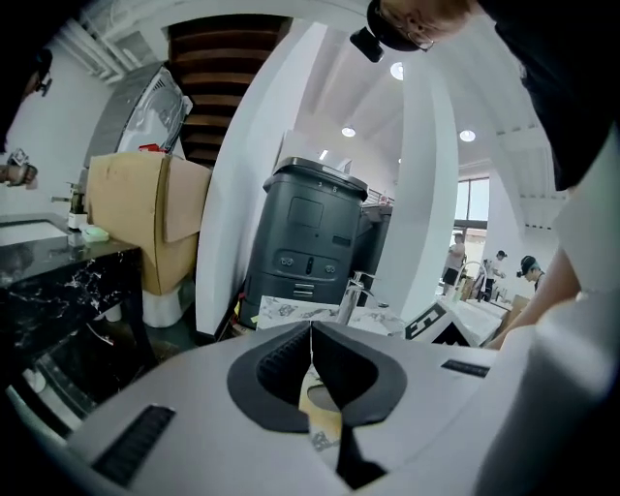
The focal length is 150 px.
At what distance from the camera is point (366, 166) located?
4.649 meters

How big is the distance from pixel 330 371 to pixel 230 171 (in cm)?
66.8

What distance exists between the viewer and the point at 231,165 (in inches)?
19.71

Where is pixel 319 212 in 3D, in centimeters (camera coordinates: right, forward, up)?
(4.5, 69.2, 17.7)

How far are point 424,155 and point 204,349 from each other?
879 mm

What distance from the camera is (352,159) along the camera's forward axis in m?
4.600

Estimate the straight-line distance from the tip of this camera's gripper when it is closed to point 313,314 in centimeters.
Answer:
31.6

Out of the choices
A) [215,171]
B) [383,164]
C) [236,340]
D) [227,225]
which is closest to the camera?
[236,340]

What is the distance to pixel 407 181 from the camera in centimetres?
61.0

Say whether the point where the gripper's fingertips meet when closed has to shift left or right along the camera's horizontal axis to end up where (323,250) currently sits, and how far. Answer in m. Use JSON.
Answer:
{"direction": "right", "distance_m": 0.058}

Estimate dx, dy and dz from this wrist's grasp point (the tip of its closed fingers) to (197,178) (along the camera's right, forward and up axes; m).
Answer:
(-0.406, 0.303, 0.303)

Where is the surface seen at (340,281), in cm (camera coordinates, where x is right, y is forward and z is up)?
(17.0, 79.5, -17.9)

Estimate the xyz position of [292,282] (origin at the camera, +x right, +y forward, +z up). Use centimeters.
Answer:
(-8.8, 70.7, -16.3)

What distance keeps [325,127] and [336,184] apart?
5268 millimetres

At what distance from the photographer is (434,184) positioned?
458mm

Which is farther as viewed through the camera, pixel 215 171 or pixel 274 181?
pixel 274 181

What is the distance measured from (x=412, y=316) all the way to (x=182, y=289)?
1.336 meters

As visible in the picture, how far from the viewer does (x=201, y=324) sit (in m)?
0.573

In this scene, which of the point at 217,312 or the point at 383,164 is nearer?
the point at 217,312

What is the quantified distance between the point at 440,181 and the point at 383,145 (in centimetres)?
574.8

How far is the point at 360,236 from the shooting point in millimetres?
1096

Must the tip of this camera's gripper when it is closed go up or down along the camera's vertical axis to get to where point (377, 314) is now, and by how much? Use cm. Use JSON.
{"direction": "down", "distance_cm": 17.0}

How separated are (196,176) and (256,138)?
1.298 feet

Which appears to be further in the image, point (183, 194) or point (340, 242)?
point (340, 242)

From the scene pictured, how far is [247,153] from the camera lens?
22.88 inches

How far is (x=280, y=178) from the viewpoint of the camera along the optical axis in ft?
2.164

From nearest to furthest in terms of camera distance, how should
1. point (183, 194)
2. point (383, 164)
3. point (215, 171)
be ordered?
point (183, 194) < point (215, 171) < point (383, 164)
